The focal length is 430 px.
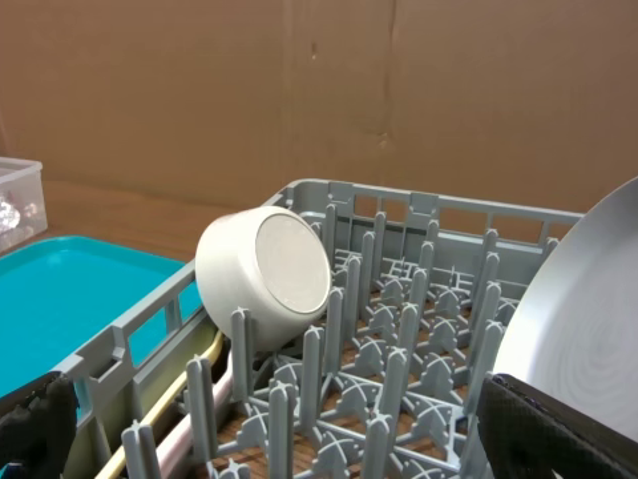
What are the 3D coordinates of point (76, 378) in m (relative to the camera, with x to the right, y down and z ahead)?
(-0.131, 0.075, 0.220)

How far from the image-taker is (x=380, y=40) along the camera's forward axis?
1.799ft

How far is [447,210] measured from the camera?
0.485 m

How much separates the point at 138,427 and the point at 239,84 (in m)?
0.541

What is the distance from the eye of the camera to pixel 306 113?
613 millimetres

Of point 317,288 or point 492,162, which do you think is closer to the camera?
point 317,288

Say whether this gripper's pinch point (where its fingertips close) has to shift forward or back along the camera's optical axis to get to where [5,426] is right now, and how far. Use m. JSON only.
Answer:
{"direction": "back", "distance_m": 0.027}

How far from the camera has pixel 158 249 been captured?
56.2 centimetres

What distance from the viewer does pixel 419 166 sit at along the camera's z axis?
593mm

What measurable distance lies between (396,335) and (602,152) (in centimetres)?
33.8

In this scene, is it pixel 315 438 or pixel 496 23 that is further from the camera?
pixel 496 23

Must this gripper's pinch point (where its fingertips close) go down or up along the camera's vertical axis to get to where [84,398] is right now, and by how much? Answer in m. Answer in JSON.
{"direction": "down", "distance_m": 0.054}

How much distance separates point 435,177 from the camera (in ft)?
1.944

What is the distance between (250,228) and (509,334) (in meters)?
0.199

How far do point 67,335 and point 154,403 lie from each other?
166 mm

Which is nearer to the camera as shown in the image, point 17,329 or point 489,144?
point 17,329

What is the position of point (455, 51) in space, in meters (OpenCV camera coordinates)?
(0.161, -0.224, 0.528)

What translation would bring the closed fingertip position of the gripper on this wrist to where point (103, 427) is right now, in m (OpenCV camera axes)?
(-0.117, 0.076, 0.146)

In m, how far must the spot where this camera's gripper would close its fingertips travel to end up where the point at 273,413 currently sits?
0.145

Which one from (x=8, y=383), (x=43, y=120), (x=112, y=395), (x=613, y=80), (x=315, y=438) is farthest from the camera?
(x=43, y=120)

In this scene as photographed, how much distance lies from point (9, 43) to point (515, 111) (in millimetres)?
876

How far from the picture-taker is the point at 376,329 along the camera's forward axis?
406 mm

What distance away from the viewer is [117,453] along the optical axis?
0.243 meters

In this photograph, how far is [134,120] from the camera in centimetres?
71.8

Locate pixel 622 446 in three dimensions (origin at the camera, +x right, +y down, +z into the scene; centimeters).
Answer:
(4.3, 2.9, 6.6)

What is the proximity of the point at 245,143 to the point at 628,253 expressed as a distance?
0.517 m

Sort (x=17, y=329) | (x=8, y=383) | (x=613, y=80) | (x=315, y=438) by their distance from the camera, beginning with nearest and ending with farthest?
(x=315, y=438), (x=8, y=383), (x=17, y=329), (x=613, y=80)
